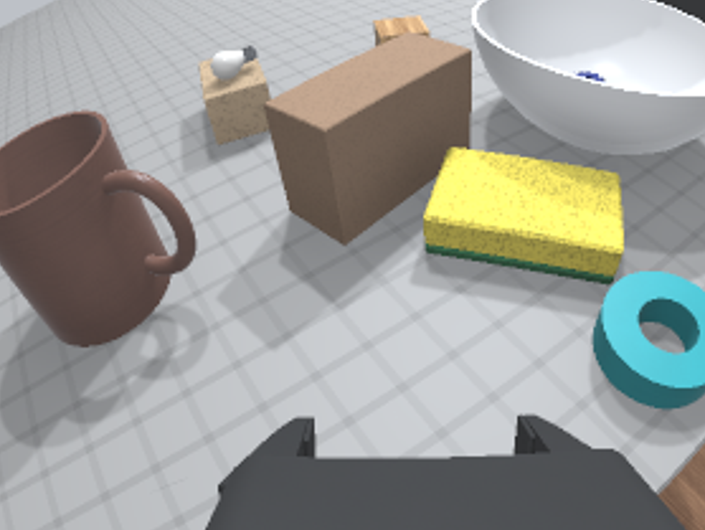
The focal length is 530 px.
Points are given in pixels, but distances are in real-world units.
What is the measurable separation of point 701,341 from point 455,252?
0.440 ft

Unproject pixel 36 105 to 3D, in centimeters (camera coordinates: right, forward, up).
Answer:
(-37.1, 52.7, 19.1)

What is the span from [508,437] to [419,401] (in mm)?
42

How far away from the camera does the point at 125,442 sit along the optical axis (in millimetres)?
224

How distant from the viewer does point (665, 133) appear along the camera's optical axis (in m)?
0.26

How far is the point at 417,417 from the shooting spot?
8.63 inches

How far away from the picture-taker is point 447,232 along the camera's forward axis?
0.27 meters

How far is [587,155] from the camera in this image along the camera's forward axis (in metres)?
0.33

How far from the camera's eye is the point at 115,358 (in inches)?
10.22

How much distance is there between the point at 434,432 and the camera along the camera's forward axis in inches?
8.39

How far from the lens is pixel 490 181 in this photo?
28.1 centimetres

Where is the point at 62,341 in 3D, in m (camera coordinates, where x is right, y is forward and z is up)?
(-0.168, 0.272, -0.042)
